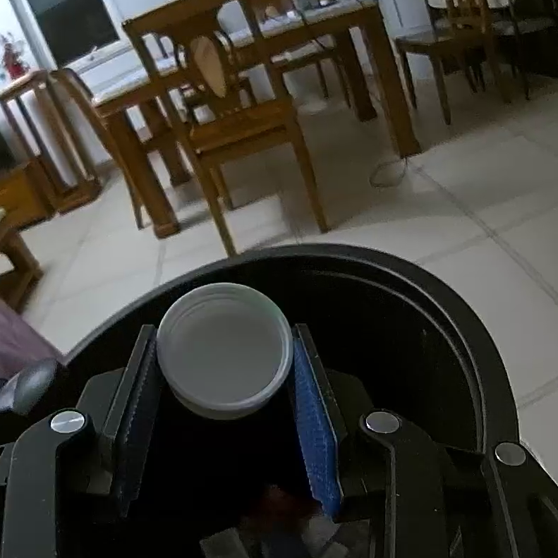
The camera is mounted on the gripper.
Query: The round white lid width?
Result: 37 millimeters
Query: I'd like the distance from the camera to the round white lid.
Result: 115 millimeters
